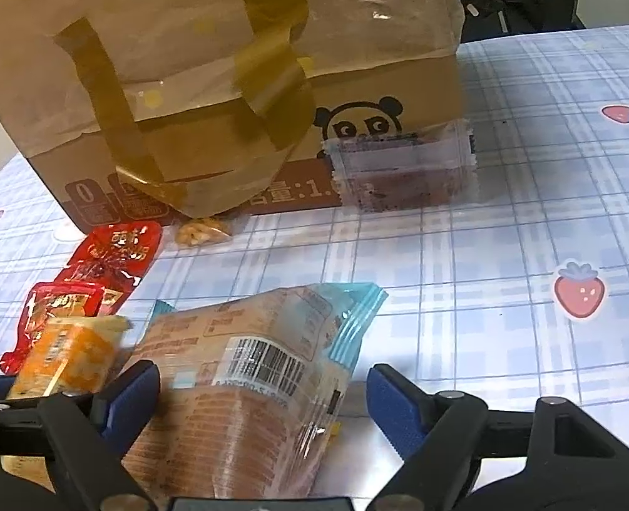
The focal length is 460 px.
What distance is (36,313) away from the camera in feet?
0.873

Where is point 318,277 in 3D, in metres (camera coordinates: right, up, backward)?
(0.002, -0.011, -0.244)

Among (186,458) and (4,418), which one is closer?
(4,418)

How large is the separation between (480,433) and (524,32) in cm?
101.3

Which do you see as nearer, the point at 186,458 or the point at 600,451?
the point at 600,451

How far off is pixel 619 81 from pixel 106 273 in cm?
40.9

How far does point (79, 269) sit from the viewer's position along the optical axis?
29.6 centimetres

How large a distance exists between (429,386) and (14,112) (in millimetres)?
301

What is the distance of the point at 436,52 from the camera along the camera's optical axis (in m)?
0.196

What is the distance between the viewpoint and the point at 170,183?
0.851 feet

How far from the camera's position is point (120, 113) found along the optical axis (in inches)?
9.47

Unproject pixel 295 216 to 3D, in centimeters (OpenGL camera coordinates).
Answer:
(-1.2, 2.3, -28.4)

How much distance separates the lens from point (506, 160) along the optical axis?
10.38 inches

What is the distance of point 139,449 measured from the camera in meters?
0.125

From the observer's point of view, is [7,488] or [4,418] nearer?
[7,488]

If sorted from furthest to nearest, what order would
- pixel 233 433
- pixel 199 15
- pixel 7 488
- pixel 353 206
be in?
pixel 353 206, pixel 199 15, pixel 233 433, pixel 7 488

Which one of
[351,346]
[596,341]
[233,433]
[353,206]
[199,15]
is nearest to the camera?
[233,433]

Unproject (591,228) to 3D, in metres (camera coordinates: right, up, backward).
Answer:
(0.143, 0.014, -0.209)

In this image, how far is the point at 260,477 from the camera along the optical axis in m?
0.112

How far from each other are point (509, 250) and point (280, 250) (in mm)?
126

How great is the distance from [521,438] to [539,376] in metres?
0.099

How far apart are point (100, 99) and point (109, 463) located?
233 mm

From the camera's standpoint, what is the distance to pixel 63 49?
0.714 feet
